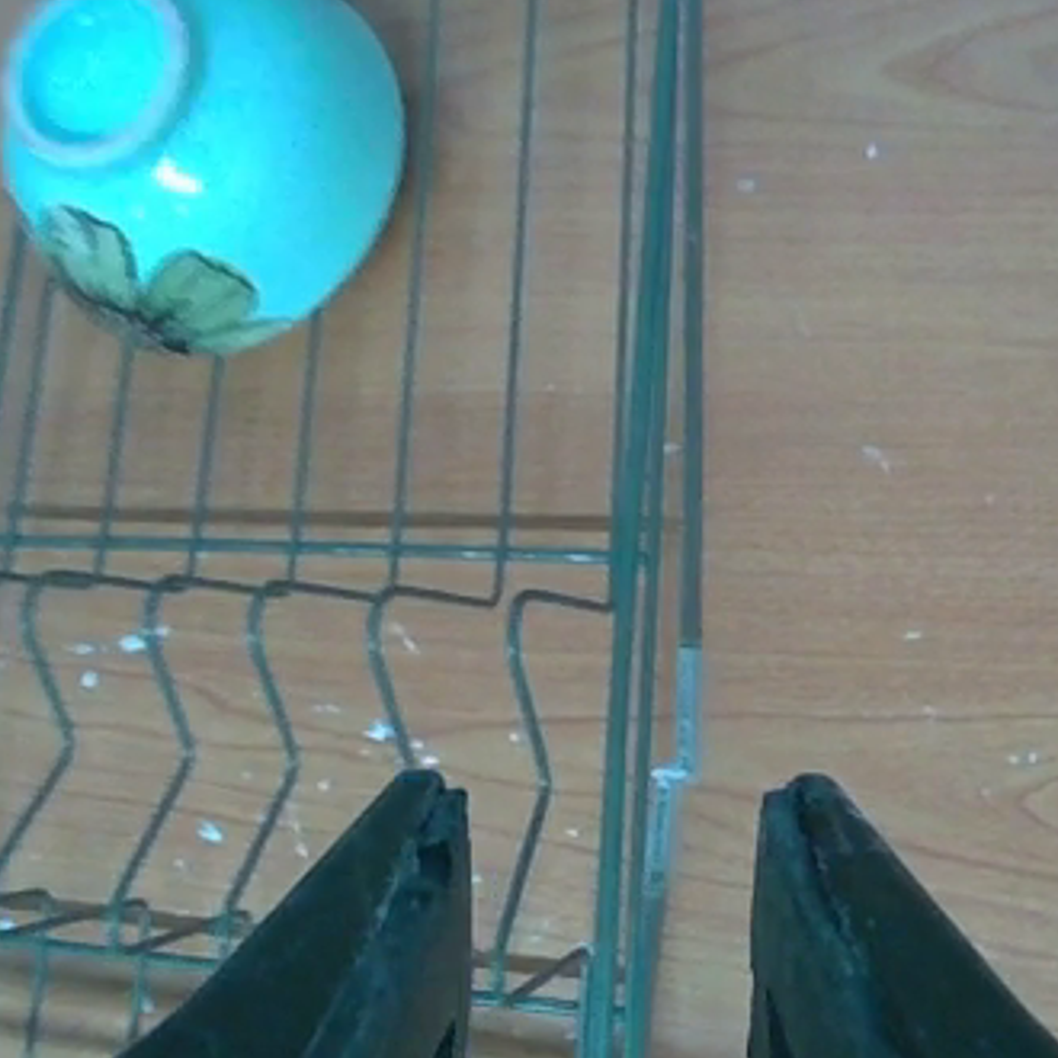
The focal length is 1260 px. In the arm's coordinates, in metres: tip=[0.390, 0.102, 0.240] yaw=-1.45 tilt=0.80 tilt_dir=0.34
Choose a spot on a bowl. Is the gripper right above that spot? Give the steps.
Bowl: at (203, 123)
Going straight down, the gripper lands at: (831, 786)
Offset right in the picture ~ -0.139 m
Offset up in the picture ~ 0.159 m
Picture right, in the arm's axes = (cos(yaw), sin(yaw)) = (cos(-1.45), sin(-1.45)) = (0.121, -0.993)
Picture up, in the arm's axes = (-sin(yaw), cos(yaw)) = (0.993, 0.121)
Move = offset right * picture right + offset up * picture up = -0.139 * (0.121, -0.993) + 0.159 * (0.993, 0.121) = (0.141, 0.157) m
Target = tip + move = (0.390, 0.102) + (0.141, 0.157) = (0.531, 0.259) m
Length of the move = sqrt(0.141**2 + 0.157**2) = 0.211 m
Lined up (within 0.02 m)? 0.211 >= 0.02, so no
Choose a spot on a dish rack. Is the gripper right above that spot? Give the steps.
Dish rack: at (91, 620)
Going straight down, the gripper lands at: (831, 786)
Offset right in the picture ~ -0.212 m
Offset up in the picture ~ 0.047 m
Picture right, in the arm's axes = (cos(yaw), sin(yaw)) = (cos(-1.45), sin(-1.45)) = (0.121, -0.993)
Picture up, in the arm's axes = (-sin(yaw), cos(yaw)) = (0.993, 0.121)
Move = offset right * picture right + offset up * picture up = -0.212 * (0.121, -0.993) + 0.047 * (0.993, 0.121) = (0.021, 0.216) m
Target = tip + move = (0.390, 0.102) + (0.021, 0.216) = (0.411, 0.318) m
Length of the move = sqrt(0.021**2 + 0.216**2) = 0.217 m
Lined up (within 0.02 m)? 0.217 >= 0.02, so no
